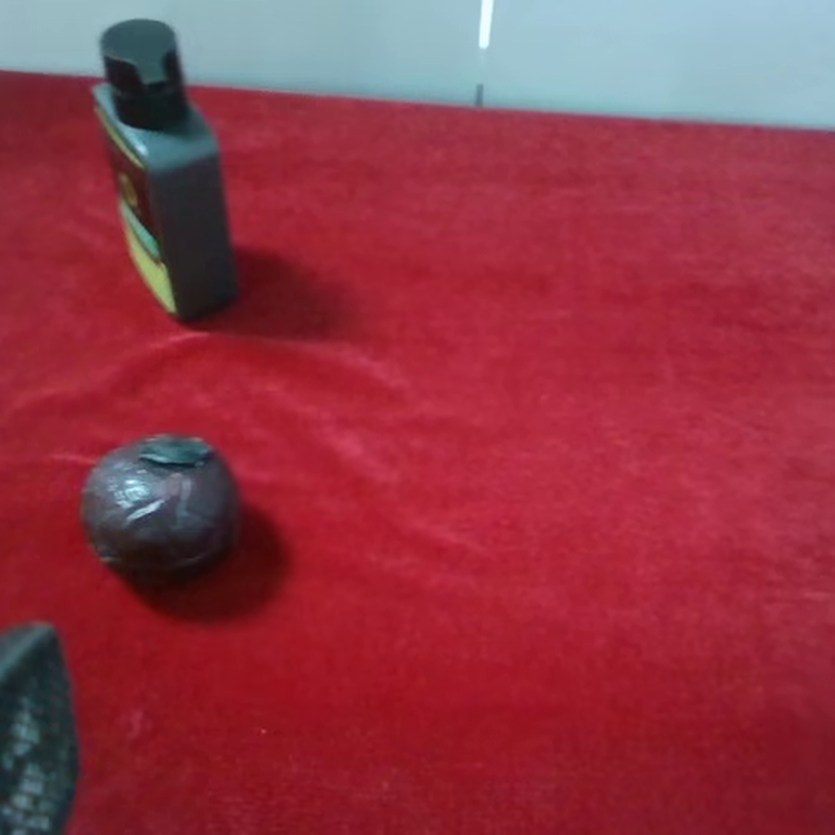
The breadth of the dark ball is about 0.056 meters.
